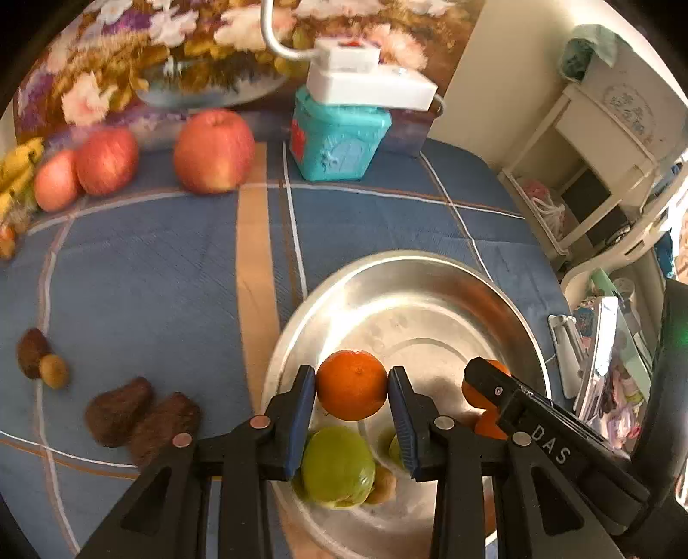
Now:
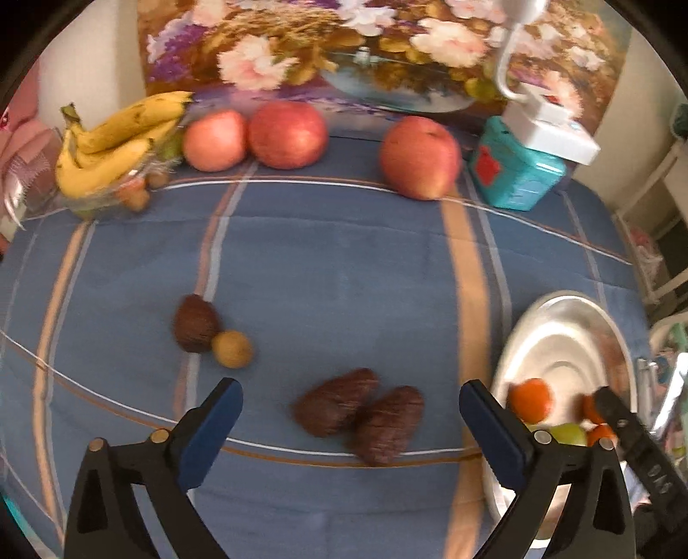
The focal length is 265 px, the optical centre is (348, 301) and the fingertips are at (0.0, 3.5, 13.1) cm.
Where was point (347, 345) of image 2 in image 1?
[130, 356]
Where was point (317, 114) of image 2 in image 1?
[130, 135]
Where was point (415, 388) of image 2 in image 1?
[185, 394]
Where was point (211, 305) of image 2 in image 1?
[46, 336]
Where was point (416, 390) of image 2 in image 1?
[186, 396]
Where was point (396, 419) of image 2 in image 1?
[153, 427]
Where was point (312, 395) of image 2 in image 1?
[93, 406]
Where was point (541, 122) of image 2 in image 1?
[337, 72]
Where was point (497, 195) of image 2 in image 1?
[311, 167]
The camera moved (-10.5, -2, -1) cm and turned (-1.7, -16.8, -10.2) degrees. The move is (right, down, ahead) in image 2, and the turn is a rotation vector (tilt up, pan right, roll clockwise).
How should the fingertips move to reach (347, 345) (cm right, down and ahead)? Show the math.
Match in image 1: (130, 356)
Lens distortion: too large to triangulate
Estimated depth ≈ 17.6 cm
Right of the camera = (x - centre x) × depth / focal length = (347 - 348) × 17.6 / 265 = -0.1 cm
Down from the camera = (y - centre y) × depth / focal length = (345 - 301) × 17.6 / 265 = 2.9 cm
Offset = (right, down, depth) - fingertips = (-0.1, 2.9, 17.6) - (0.0, 3.5, 13.1) = (-0.1, -0.6, 4.5) cm
If I closed now, would that point be between the fingertips? no
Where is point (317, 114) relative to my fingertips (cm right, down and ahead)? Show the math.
Match in image 1: (130, 135)
Lens distortion: too large to triangulate
Estimated depth ≈ 20.4 cm
Right of the camera ≈ -2.9 cm
Down from the camera ≈ -17.8 cm
Offset = (right, down, depth) - fingertips = (-2.9, -17.8, 20.4) - (0.0, 3.5, 13.1) = (-2.9, -21.3, 7.3) cm
If I closed now, would that point be between the fingertips? no
